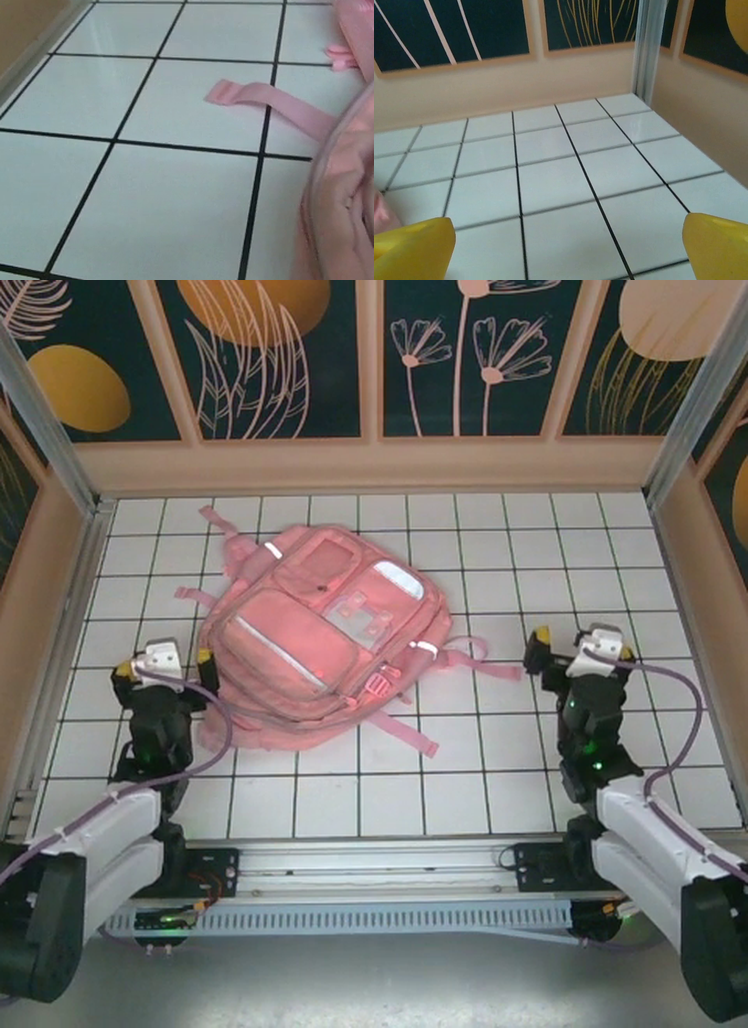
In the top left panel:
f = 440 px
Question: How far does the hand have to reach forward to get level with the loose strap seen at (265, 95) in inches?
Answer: 8.1 inches

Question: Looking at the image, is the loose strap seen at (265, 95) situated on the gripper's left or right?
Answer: right

